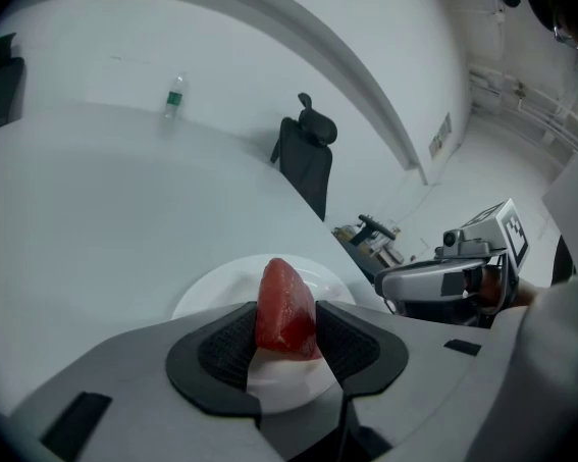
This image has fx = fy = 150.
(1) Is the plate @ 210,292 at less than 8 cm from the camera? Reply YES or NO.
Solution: NO
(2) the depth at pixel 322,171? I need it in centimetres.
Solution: 83.1
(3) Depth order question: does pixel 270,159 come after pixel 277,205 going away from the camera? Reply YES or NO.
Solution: YES
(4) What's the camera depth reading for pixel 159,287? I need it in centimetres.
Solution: 9.2
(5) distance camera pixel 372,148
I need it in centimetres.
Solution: 118.4
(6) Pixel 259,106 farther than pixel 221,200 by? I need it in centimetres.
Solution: 45.8
